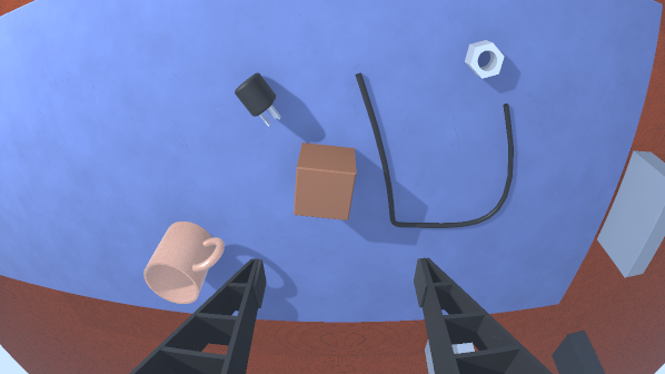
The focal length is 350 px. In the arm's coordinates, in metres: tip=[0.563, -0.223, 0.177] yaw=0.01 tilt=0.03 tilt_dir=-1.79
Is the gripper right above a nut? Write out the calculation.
Nut: pixel (492, 64)
Where the gripper would land: (340, 97)
Gap right in the image ≈ 0.149 m
Gap up in the image ≈ 0.043 m
Image right, in the arm's axes = (cos(yaw), sin(yaw)) = (cos(0.01), sin(0.01)) = (1.000, 0.010)
Image up, in the arm's axes = (-sin(yaw), cos(yaw)) = (-0.010, 1.000)
Move = gap right × image right + gap up × image up = 0.149 × (1.000, 0.010) + 0.043 × (-0.010, 1.000) = (0.149, 0.044) m
Goal = tip + move = (0.563, -0.223) + (0.149, 0.044) = (0.712, -0.179) m
Length of the move = √(0.149² + 0.044²) = 0.155 m
Lined up (within 0.02 m)? 0.155 ≥ 0.02, so no
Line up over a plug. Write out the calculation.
Plug: pixel (257, 97)
Where the gripper would land: (340, 97)
Gap right in the image ≈ -0.074 m
Gap up in the image ≈ 0.014 m
Image right, in the arm's axes = (cos(yaw), sin(yaw)) = (cos(0.01), sin(0.01)) = (1.000, 0.010)
Image up, in the arm's axes = (-sin(yaw), cos(yaw)) = (-0.010, 1.000)
Move = gap right × image right + gap up × image up = -0.074 × (1.000, 0.010) + 0.014 × (-0.010, 1.000) = (-0.074, 0.013) m
Goal = tip + move = (0.563, -0.223) + (-0.074, 0.013) = (0.489, -0.210) m
Length of the move = √((-0.074)² + 0.013²) = 0.075 m
Lined up before the move (within 0.02 m)? 0.075 ≥ 0.02, so no
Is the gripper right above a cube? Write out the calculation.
Cube: pixel (325, 181)
Where the gripper would land: (340, 97)
Gap right in the image ≈ -0.015 m
Gap up in the image ≈ -0.064 m
Image right, in the arm's axes = (cos(yaw), sin(yaw)) = (cos(0.01), sin(0.01)) = (1.000, 0.010)
Image up, in the arm's axes = (-sin(yaw), cos(yaw)) = (-0.010, 1.000)
Move = gap right × image right + gap up × image up = -0.015 × (1.000, 0.010) + (-0.064) × (-0.010, 1.000) = (-0.014, -0.064) m
Goal = tip + move = (0.563, -0.223) + (-0.014, -0.064) = (0.549, -0.287) m
Length of the move = √((-0.014)² + (-0.064)²) = 0.066 m
Lined up (within 0.02 m)? 0.066 ≥ 0.02, so no
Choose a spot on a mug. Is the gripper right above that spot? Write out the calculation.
Mug: pixel (186, 257)
Where the gripper would land: (340, 97)
Gap right in the image ≈ -0.182 m
Gap up in the image ≈ -0.165 m
Image right, in the arm's axes = (cos(yaw), sin(yaw)) = (cos(0.01), sin(0.01)) = (1.000, 0.010)
Image up, in the arm's axes = (-sin(yaw), cos(yaw)) = (-0.010, 1.000)
Move = gap right × image right + gap up × image up = -0.182 × (1.000, 0.010) + (-0.165) × (-0.010, 1.000) = (-0.180, -0.167) m
Goal = tip + move = (0.563, -0.223) + (-0.180, -0.167) = (0.383, -0.390) m
Length of the move = √((-0.180)² + (-0.167)²) = 0.246 m
Lined up (within 0.02 m)? 0.246 ≥ 0.02, so no
